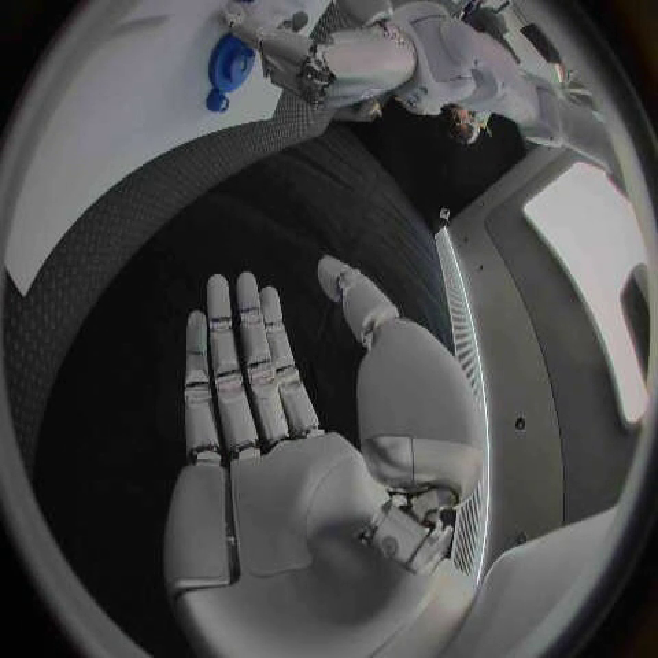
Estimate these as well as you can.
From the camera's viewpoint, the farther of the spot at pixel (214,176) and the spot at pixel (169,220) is the spot at pixel (214,176).
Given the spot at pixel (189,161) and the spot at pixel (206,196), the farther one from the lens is the spot at pixel (206,196).
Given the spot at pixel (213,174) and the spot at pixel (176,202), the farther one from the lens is the spot at pixel (213,174).
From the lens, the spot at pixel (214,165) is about 20.2cm away.
